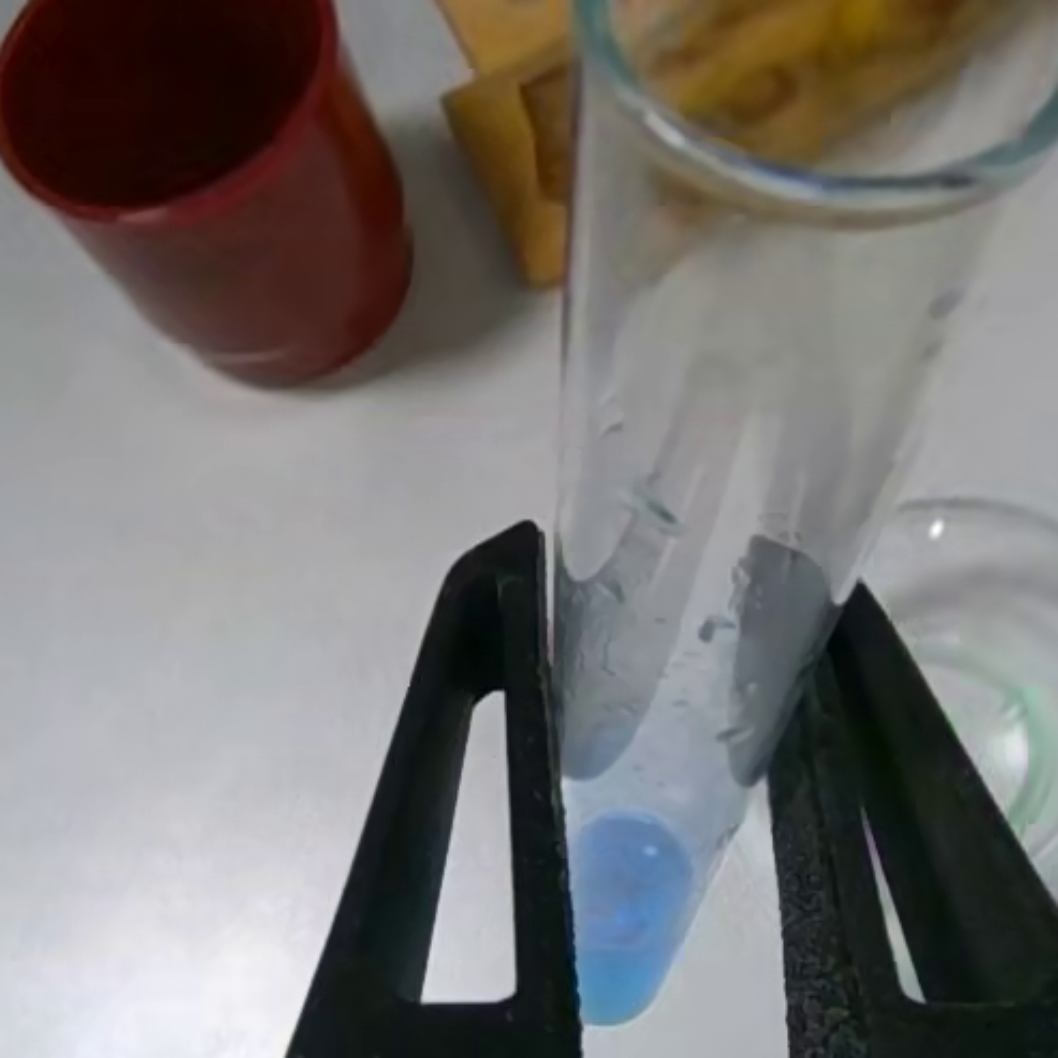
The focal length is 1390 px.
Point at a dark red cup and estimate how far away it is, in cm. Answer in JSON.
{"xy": [189, 138], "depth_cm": 36.6}
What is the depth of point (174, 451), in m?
0.38
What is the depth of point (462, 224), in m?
0.39
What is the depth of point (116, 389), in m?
0.39
